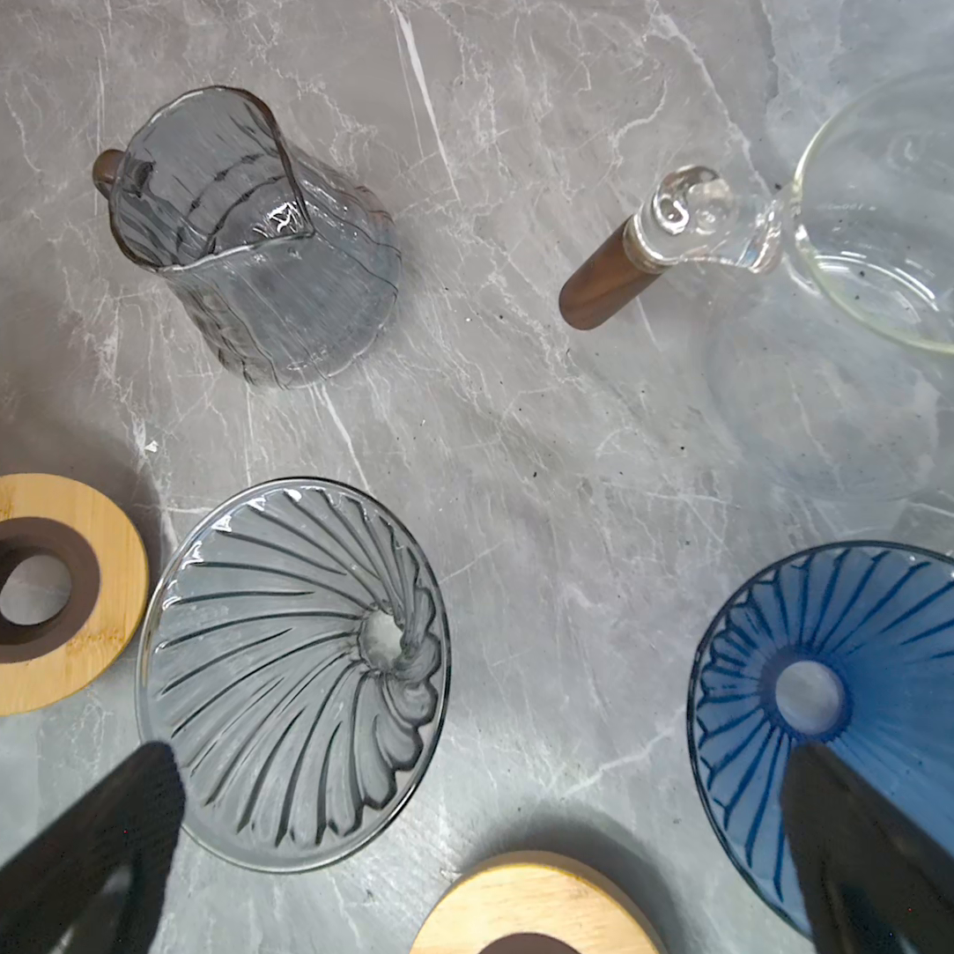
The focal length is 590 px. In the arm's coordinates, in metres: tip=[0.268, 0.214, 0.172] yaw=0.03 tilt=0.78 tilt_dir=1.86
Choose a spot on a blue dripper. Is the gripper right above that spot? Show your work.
Blue dripper: at (900, 718)
Going straight down, the gripper lands at: (580, 676)
Offset right in the picture ≈ 0.104 m
Offset up in the picture ≈ -0.008 m
Picture right, in the arm's axes = (cos(yaw), sin(yaw)) = (cos(0.03), sin(0.03)) = (1.000, 0.030)
Picture up, in the arm's axes = (-sin(yaw), cos(yaw)) = (-0.030, 1.000)
Move = offset right × picture right + offset up × picture up = 0.104 × (1.000, 0.030) + (-0.008) × (-0.030, 1.000) = (0.104, -0.005) m
Target = tip + move = (0.268, 0.214) + (0.104, -0.005) = (0.372, 0.209) m
Length of the move = √(0.104² + (-0.005)²) = 0.104 m
Lined up (within 0.02 m)? 0.104 ≥ 0.02, so no
